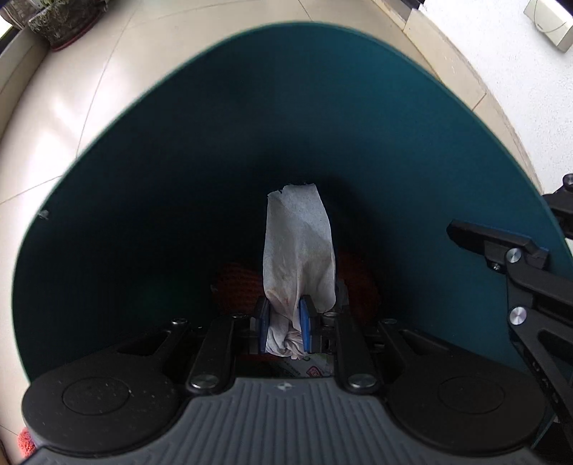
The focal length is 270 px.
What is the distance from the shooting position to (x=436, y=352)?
0.241ft

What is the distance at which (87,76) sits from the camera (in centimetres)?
48.7

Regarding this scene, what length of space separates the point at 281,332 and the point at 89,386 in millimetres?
110

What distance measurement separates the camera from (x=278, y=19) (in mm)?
554

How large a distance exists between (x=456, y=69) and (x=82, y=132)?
866 mm

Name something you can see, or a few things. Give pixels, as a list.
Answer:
- orange mesh bag (240, 286)
- crumpled white tissue (299, 250)
- dark teal trash bin (143, 178)

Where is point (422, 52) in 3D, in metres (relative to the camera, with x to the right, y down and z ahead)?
(0.375, -0.510, 0.529)

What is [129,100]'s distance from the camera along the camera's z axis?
1.482 ft

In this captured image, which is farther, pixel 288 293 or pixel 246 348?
pixel 288 293

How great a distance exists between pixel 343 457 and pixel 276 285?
0.360ft

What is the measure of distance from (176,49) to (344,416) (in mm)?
747

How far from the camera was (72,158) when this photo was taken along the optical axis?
1.334 ft

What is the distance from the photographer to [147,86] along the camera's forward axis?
46.5 cm

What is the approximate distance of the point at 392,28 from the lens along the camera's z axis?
57.4 centimetres

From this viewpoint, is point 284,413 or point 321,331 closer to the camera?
point 284,413

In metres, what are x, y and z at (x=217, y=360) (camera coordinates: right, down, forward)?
(-0.019, 0.035, 0.068)

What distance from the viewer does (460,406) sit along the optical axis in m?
0.043

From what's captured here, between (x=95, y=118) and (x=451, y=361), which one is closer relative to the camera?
(x=451, y=361)
